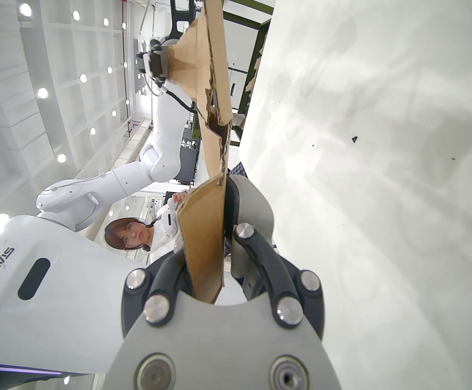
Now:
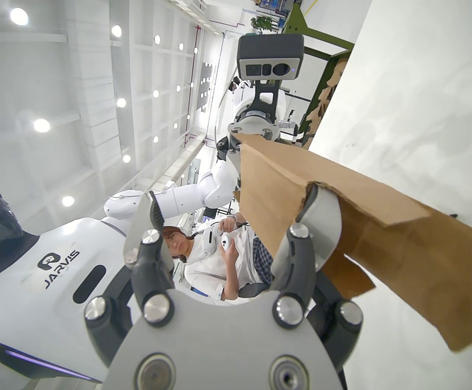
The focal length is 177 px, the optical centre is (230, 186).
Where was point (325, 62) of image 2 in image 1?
[256, 31]
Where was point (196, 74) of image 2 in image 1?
[128, 52]
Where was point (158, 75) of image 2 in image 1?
[82, 56]
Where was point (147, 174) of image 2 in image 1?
[90, 172]
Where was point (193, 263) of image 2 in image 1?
[157, 249]
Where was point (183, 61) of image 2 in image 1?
[110, 38]
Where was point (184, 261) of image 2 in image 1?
[148, 250]
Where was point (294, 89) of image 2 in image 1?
[232, 62]
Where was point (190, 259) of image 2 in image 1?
[153, 246]
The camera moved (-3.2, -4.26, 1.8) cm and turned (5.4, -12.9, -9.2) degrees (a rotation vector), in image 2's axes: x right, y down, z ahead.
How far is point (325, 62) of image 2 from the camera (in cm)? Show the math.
Same point in image 1: (256, 31)
Lens distortion: too large to triangulate
Depth ≈ 96.4 cm
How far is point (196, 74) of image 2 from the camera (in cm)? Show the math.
Same point in image 1: (128, 52)
Lens distortion: too large to triangulate
Depth ≈ 641.1 cm
